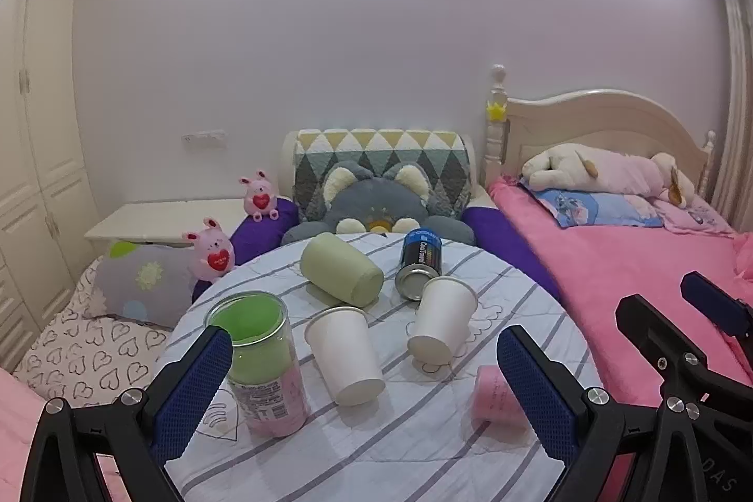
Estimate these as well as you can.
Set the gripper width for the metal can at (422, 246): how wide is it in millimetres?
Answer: Maybe 57 mm.
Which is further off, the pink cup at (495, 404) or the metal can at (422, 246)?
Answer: The metal can is more distant.
